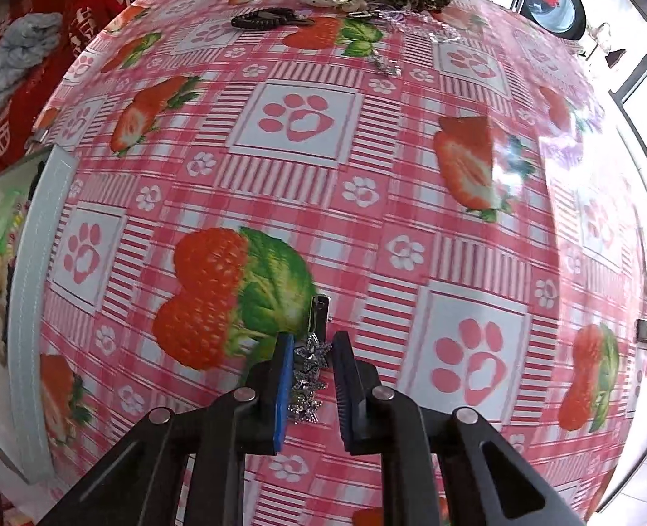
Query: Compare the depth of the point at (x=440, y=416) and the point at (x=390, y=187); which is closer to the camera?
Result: I'd say the point at (x=440, y=416).
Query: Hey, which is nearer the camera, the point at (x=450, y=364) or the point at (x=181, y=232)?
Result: The point at (x=450, y=364), I think.
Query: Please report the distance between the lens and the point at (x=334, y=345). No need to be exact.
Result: Around 5 inches.
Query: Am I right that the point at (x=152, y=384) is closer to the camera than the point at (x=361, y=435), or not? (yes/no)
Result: no
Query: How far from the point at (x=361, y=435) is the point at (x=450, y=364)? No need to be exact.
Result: Best guess: 3 inches.
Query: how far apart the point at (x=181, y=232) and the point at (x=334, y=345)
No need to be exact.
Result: I get 4 inches.
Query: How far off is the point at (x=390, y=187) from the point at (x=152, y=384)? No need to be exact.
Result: My estimate is 7 inches.
